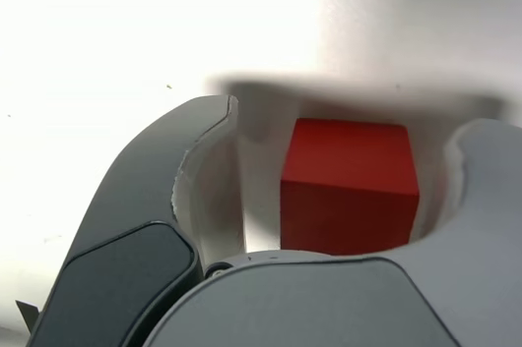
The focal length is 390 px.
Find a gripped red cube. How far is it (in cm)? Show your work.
Pixel: (349, 184)
Opposite edges: (281, 184), (417, 191)
Size in pixels = √((417 − 281)² + (191 − 184)²) = 136 px
True size ≈ 4.0 cm
Depth = focal length × true size / size in pixels = 390 × 4.0 / 136 = 11.5 cm
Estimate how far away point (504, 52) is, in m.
0.118
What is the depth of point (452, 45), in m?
0.121
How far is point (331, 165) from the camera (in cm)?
12.1
